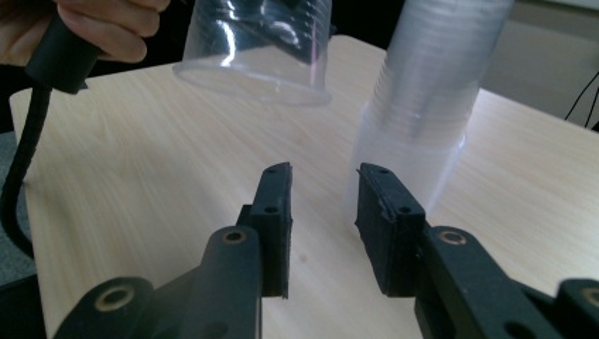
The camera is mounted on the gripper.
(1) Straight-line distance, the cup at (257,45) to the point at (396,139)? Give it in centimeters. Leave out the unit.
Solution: 10.8
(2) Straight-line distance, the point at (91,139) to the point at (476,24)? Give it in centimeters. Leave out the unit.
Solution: 35.4
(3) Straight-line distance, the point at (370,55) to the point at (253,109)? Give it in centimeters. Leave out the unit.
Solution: 31.0
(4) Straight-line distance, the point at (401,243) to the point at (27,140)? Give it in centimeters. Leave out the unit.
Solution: 28.8
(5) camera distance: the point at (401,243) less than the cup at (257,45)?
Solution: Yes
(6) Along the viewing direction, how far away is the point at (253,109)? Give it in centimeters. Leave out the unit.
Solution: 39.4
